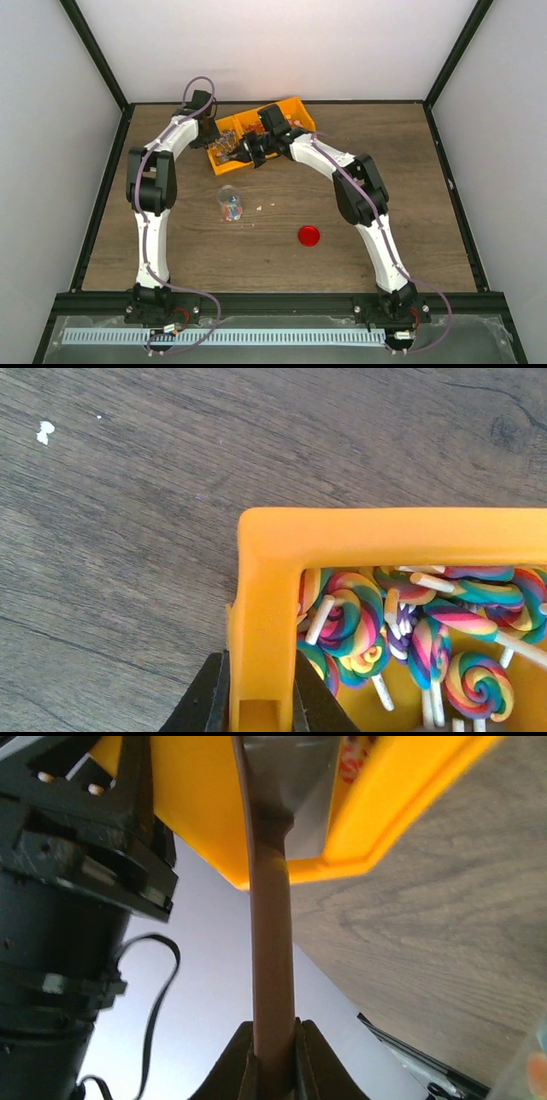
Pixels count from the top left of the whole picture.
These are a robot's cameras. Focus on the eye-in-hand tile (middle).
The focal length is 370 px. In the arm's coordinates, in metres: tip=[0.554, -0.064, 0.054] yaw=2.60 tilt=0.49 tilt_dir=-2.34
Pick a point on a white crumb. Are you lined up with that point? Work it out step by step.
White crumb: at (44, 431)
Spot straight below the gripper: (244, 636)
Error right in the picture: about -0.072 m
Error up in the picture: about 0.075 m
Picture right, in the arm's axes = (cos(yaw), sin(yaw)) = (cos(2.60), sin(2.60)) = (-0.857, 0.516)
Picture up, in the arm's axes = (-sin(yaw), cos(yaw)) = (-0.516, -0.857)
Move = error right * picture right + error up * picture up = -0.072 * (-0.857, 0.516) + 0.075 * (-0.516, -0.857) = (0.023, -0.101) m
Goal = tip + move = (0.554, -0.064) + (0.023, -0.101) = (0.577, -0.165) m
Length of the move = sqrt(0.023^2 + (-0.101)^2) = 0.104 m
Lined up (within 0.02 m)? 0.104 >= 0.02, so no
